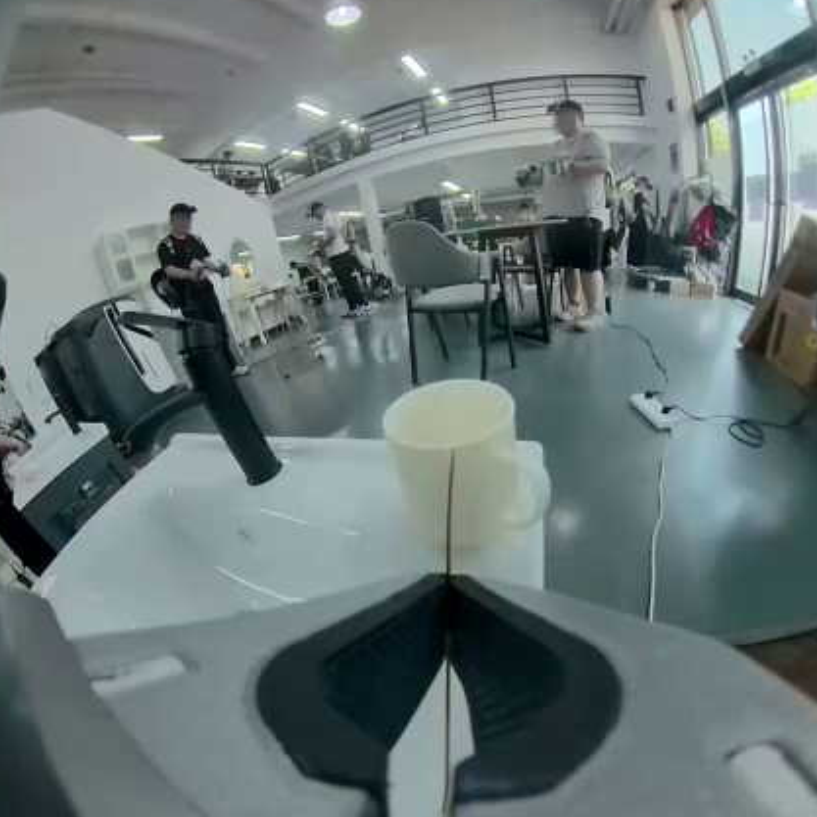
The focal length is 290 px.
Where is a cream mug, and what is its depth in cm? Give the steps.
Location: (455, 420)
Edges: (440, 383), (491, 537)
Apparent size = √((491 - 440)² + (537 - 383)²) = 162 px
Actual size ≈ 11.4 cm
Depth = focal length · actual size / apparent size = 290 · 11.4 / 162 = 20.4 cm
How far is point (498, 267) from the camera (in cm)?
121.2
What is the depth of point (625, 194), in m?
3.44
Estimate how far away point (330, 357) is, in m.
2.39
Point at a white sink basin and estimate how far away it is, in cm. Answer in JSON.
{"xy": [294, 528], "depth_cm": 25.7}
